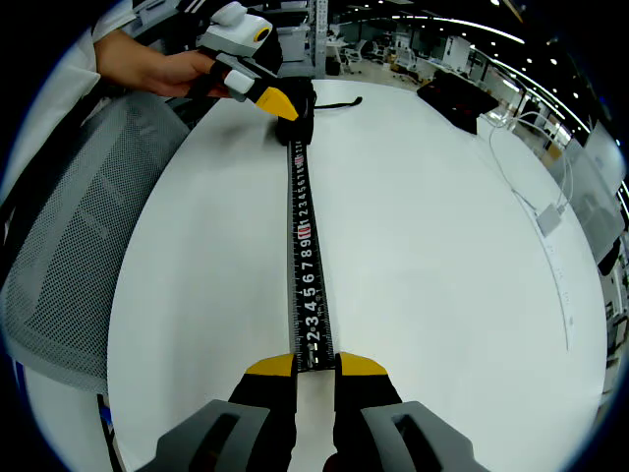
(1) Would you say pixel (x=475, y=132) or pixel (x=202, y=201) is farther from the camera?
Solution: Pixel (x=475, y=132)
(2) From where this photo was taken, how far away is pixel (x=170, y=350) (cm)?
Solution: ~12.1 centimeters
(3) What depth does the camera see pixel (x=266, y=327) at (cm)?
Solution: ~13.7 centimeters
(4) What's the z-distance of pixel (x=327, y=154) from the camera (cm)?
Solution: ~23.3 centimeters
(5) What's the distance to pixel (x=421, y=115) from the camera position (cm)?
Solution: ~33.0 centimeters
